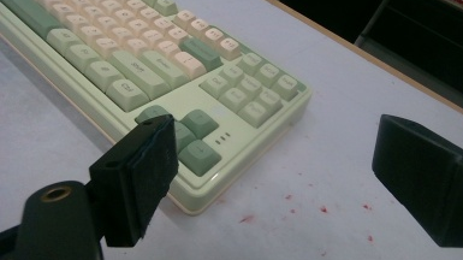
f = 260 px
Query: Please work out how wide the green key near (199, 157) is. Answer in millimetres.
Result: 18
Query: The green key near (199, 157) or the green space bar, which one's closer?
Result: green key
